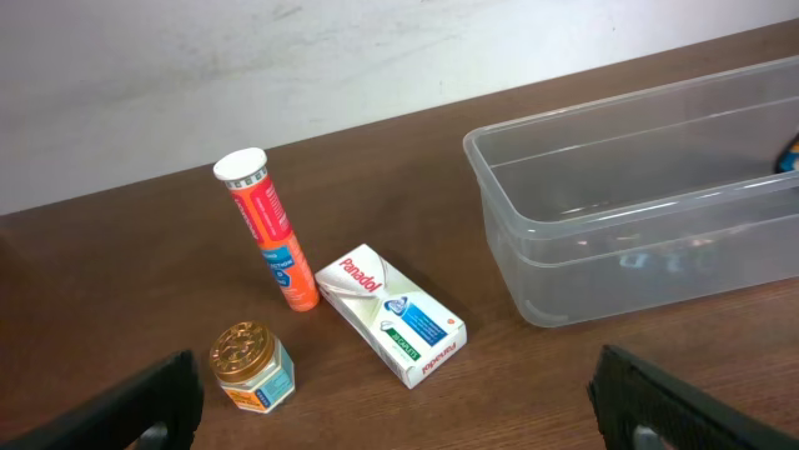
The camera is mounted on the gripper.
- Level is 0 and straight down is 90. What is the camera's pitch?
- 37 degrees.
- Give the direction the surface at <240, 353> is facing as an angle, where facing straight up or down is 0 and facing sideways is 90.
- 15 degrees.
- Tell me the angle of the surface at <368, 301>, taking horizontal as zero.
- 2 degrees.
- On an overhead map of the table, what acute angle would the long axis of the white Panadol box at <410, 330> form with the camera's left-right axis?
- 51 degrees.
